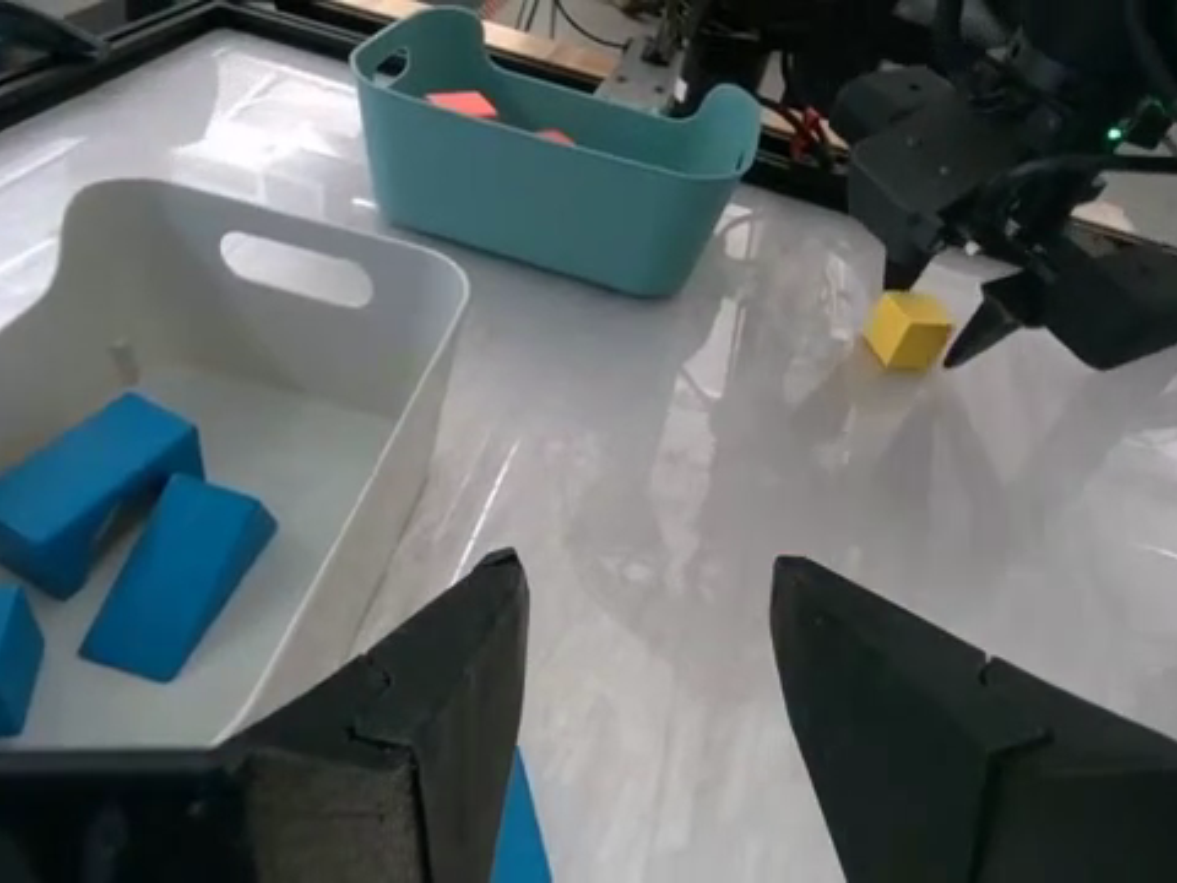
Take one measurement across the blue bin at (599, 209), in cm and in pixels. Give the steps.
Physical size: about 18.9 cm
Edges: (362, 101), (726, 202)
Size in the image = sqrt((726 - 362)^2 + (202 - 101)^2) = 378 px
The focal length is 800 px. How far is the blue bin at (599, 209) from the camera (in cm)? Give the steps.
Depth = focal length * physical size / size in the image = 800 * 18.9 / 378 = 40.0 cm
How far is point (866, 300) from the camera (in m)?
0.503
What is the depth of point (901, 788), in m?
0.073
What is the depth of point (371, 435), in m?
0.326
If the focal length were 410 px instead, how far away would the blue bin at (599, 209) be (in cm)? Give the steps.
Depth = focal length * physical size / size in the image = 410 * 18.9 / 378 = 20.5 cm
